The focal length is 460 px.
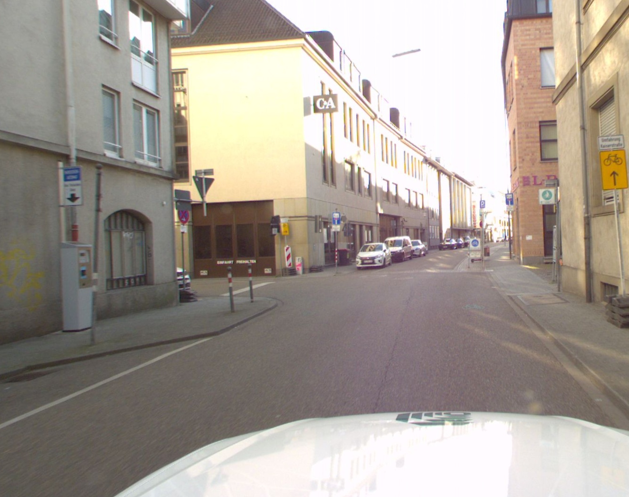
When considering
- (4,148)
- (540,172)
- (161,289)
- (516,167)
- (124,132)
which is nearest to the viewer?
(4,148)

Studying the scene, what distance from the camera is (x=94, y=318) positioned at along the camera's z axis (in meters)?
10.5

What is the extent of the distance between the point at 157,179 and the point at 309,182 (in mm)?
12574

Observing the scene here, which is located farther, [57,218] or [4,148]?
[57,218]

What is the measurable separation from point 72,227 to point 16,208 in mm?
1115

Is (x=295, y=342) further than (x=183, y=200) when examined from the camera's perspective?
No

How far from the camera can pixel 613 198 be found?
788 centimetres

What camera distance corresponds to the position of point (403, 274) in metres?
20.3

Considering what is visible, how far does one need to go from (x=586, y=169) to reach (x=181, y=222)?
11685mm

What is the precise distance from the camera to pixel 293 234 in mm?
25406

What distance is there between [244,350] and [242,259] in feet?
64.8

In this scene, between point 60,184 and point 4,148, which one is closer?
point 4,148

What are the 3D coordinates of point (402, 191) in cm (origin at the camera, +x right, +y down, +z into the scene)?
(935, -590, 4706)

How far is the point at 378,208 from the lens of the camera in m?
39.4

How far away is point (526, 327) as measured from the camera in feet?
23.3

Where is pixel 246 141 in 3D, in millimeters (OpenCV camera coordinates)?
(-3340, -5690, 26202)

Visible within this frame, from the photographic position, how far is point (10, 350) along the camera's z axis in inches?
350

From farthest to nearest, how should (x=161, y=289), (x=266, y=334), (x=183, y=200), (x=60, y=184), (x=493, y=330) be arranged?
(x=183, y=200)
(x=161, y=289)
(x=60, y=184)
(x=266, y=334)
(x=493, y=330)

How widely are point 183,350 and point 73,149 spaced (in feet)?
17.1

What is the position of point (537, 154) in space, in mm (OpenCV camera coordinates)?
(11327, -4747, 21301)

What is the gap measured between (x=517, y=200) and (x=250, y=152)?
14507 mm

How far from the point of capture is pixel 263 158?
2589cm

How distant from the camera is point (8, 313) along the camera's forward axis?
30.8 feet
